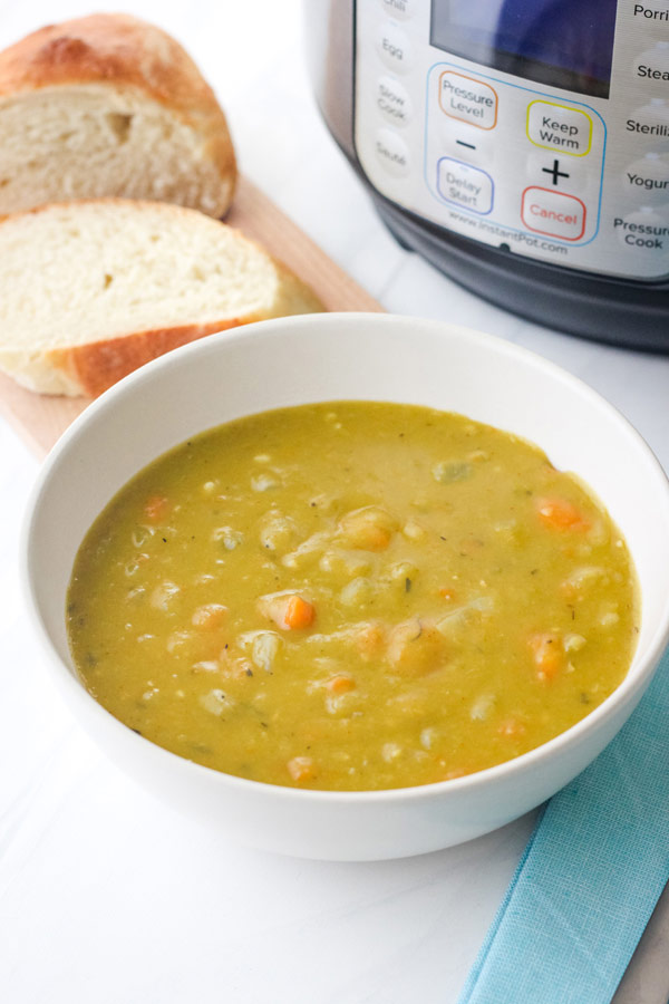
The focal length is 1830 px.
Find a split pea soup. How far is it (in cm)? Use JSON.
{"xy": [352, 598], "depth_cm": 46.1}
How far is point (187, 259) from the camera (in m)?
0.61
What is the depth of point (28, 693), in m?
0.50
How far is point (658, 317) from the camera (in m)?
0.55
